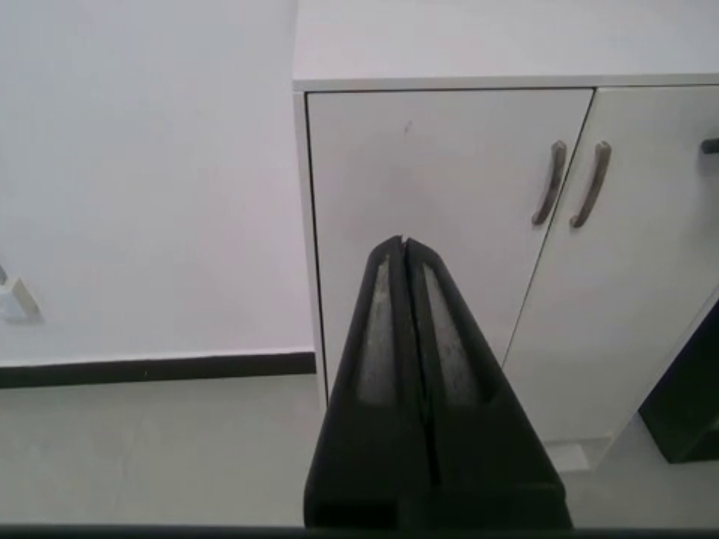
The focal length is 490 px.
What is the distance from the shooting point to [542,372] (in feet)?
2.557

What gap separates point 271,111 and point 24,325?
0.745 meters

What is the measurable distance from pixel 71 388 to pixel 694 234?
1292mm

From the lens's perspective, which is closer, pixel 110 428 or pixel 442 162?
pixel 442 162

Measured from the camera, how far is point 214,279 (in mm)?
1002

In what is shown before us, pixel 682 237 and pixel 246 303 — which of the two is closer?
pixel 682 237

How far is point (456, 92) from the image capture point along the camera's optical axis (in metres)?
0.451

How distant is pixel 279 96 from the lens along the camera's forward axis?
0.760 metres

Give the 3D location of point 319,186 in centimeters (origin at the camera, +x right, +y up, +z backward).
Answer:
(-4.1, 8.5, -50.2)

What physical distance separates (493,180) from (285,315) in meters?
0.671

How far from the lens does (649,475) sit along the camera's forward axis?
105.6cm

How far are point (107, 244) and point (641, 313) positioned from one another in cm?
91.8

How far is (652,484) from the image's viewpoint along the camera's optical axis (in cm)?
104.1

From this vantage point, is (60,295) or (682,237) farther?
(60,295)

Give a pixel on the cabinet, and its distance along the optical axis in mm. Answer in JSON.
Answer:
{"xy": [456, 165], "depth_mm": 504}

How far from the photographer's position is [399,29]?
20.68 inches

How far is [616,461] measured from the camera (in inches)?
42.29

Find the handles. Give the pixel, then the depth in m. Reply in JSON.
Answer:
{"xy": [554, 183], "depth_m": 0.521}

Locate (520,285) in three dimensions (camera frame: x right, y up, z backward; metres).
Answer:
(0.209, -0.020, -0.636)
